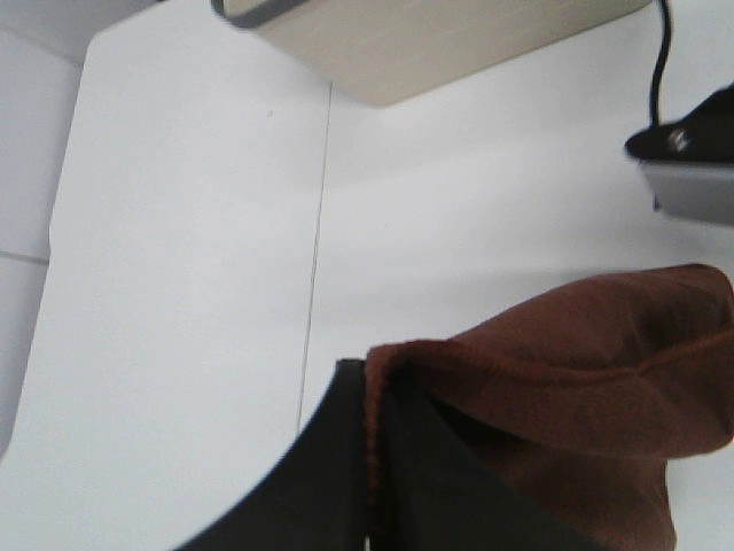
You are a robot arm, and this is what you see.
**Question:** Give me the depth of pixel (141, 457). Tell me briefly.
**Answer:** 28.2 in from the camera.

**Question:** Give me the depth of pixel (125, 313). Tell me briefly.
**Answer:** 31.8 in from the camera.

**Question:** Give me the depth of pixel (371, 287). Tell me briefly.
**Answer:** 23.0 in from the camera.

**Question:** Give me the depth of pixel (304, 325). Tell me briefly.
**Answer:** 24.5 in from the camera.

**Question:** Give me the depth of pixel (335, 145). Tell me briefly.
**Answer:** 26.0 in from the camera.

**Question:** Give me the depth of pixel (410, 364). Tell me briefly.
**Answer:** 4.4 in from the camera.

**Question:** Between pixel (410, 364) and pixel (335, 145), what's the distance? Answer in a sentence.
**Answer:** It comes to 22.4 in.

**Question:** What distance separates pixel (349, 271) from the camera? Answer in a sentence.
**Answer:** It's about 23.8 in away.

